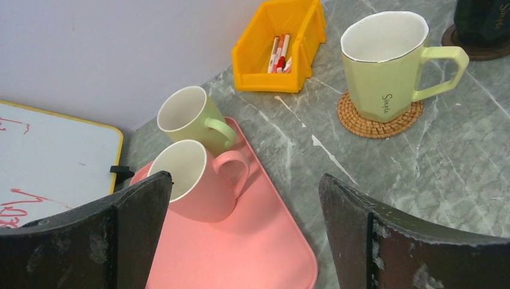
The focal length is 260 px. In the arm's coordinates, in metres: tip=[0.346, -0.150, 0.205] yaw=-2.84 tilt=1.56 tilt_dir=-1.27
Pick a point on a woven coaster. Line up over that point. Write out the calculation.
Woven coaster: at (365, 127)
Going straight down, the gripper lands at: (310, 258)
Gap right in the image ≈ 0.095 m
Gap up in the image ≈ 0.154 m
Image right, in the arm's axes = (cos(yaw), sin(yaw)) = (cos(-2.84), sin(-2.84)) = (-0.955, -0.297)
Image up, in the arm's axes = (-sin(yaw), cos(yaw)) = (0.297, -0.955)
Move = gap right * image right + gap up * image up = 0.095 * (-0.955, -0.297) + 0.154 * (0.297, -0.955) = (-0.045, -0.175) m
Goal = tip + move = (0.346, -0.150) + (-0.045, -0.175) = (0.301, -0.325) m
Length of the move = sqrt((-0.045)^2 + (-0.175)^2) = 0.181 m
Already lined up (within 0.02 m)? 0.181 >= 0.02, so no
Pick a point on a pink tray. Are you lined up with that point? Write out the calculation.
Pink tray: at (246, 252)
Going straight down, the gripper lands at: (310, 258)
Gap right in the image ≈ -0.079 m
Gap up in the image ≈ 0.016 m
Image right, in the arm's axes = (cos(yaw), sin(yaw)) = (cos(-2.84), sin(-2.84)) = (-0.955, -0.297)
Image up, in the arm's axes = (-sin(yaw), cos(yaw)) = (0.297, -0.955)
Move = gap right * image right + gap up * image up = -0.079 * (-0.955, -0.297) + 0.016 * (0.297, -0.955) = (0.080, 0.008) m
Goal = tip + move = (0.346, -0.150) + (0.080, 0.008) = (0.426, -0.142) m
Length of the move = sqrt(0.080^2 + 0.008^2) = 0.080 m
Lined up (within 0.02 m)? 0.080 >= 0.02, so no
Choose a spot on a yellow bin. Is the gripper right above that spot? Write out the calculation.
Yellow bin: at (293, 17)
Going straight down, the gripper lands at: (310, 258)
Gap right in the image ≈ 0.032 m (as if seen from straight overhead; perspective puts the point's pixel left of the landing spot)
Gap up in the image ≈ 0.414 m
Image right, in the arm's axes = (cos(yaw), sin(yaw)) = (cos(-2.84), sin(-2.84)) = (-0.955, -0.297)
Image up, in the arm's axes = (-sin(yaw), cos(yaw)) = (0.297, -0.955)
Move = gap right * image right + gap up * image up = 0.032 * (-0.955, -0.297) + 0.414 * (0.297, -0.955) = (0.092, -0.405) m
Goal = tip + move = (0.346, -0.150) + (0.092, -0.405) = (0.438, -0.555) m
Length of the move = sqrt(0.092^2 + (-0.405)^2) = 0.415 m
Lined up (within 0.02 m)? 0.415 >= 0.02, so no
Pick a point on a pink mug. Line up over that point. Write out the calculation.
Pink mug: at (204, 195)
Going straight down, the gripper lands at: (310, 258)
Gap right in the image ≈ -0.096 m
Gap up in the image ≈ 0.056 m
Image right, in the arm's axes = (cos(yaw), sin(yaw)) = (cos(-2.84), sin(-2.84)) = (-0.955, -0.297)
Image up, in the arm's axes = (-sin(yaw), cos(yaw)) = (0.297, -0.955)
Move = gap right * image right + gap up * image up = -0.096 * (-0.955, -0.297) + 0.056 * (0.297, -0.955) = (0.108, -0.025) m
Goal = tip + move = (0.346, -0.150) + (0.108, -0.025) = (0.454, -0.175) m
Length of the move = sqrt(0.108^2 + (-0.025)^2) = 0.111 m
Already lined up (within 0.02 m)? 0.111 >= 0.02, so no
